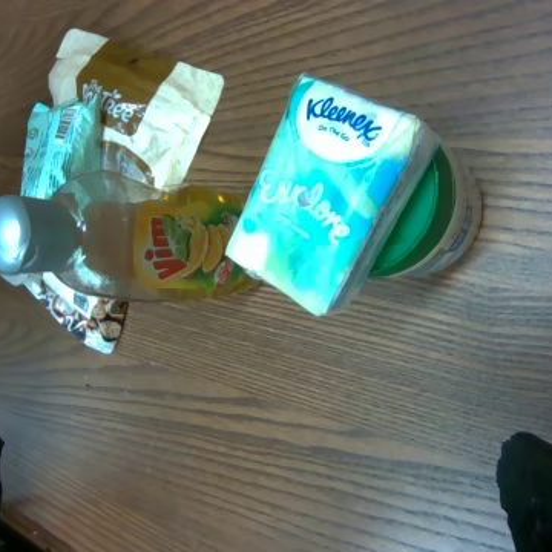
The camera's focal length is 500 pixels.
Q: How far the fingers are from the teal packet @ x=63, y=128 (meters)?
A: approximately 0.315 m
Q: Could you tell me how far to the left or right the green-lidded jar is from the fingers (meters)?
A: 0.064 m to the right
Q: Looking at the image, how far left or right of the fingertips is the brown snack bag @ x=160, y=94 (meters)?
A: 0.073 m to the left
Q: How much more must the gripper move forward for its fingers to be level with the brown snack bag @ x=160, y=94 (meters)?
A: approximately 0.295 m
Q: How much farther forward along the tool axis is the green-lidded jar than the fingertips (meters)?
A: approximately 0.107 m
